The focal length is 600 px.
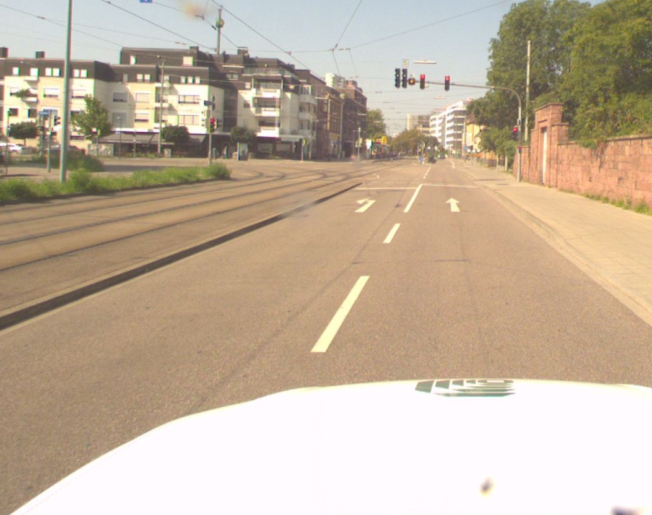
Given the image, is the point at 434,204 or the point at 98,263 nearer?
the point at 98,263

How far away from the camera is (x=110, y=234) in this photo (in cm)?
1187

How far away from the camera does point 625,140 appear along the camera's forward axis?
14.9 meters

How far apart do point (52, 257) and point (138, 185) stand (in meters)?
14.2

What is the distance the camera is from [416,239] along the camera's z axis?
11.0 m

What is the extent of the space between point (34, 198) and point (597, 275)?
15.4 meters

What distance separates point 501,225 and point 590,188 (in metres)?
8.15

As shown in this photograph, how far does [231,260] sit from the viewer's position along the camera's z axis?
963cm

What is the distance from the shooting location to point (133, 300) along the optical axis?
7254 mm

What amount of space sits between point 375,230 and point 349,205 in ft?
21.5

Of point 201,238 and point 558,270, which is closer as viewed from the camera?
point 558,270

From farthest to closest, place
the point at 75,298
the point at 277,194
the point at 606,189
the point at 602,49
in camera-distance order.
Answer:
the point at 602,49 → the point at 277,194 → the point at 606,189 → the point at 75,298

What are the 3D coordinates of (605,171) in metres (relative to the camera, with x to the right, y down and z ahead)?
(8.51, -2.45, 16.83)

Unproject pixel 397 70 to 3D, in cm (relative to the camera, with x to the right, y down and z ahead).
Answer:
(405, -1024, 3243)

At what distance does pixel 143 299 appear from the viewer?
7.20 meters

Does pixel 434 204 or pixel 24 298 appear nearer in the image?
pixel 24 298

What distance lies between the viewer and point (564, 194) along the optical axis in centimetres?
2010

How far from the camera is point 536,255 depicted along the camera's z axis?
8.82m

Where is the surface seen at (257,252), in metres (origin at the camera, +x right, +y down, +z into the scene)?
(-0.99, -0.13, 10.29)

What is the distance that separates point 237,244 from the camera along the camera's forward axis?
1117 centimetres

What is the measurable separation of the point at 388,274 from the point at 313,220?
7253mm

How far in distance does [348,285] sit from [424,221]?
22.5 ft

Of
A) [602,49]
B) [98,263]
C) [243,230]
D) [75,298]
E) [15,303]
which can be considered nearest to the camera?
[15,303]
